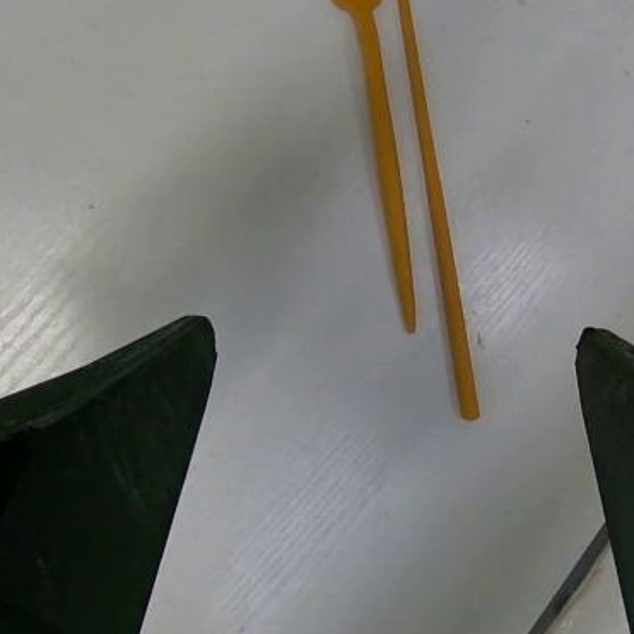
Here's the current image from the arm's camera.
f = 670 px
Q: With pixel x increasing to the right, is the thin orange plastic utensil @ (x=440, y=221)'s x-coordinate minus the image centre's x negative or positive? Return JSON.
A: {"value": "positive"}
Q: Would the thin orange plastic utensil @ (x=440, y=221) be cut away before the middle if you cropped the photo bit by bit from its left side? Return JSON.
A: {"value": "no"}
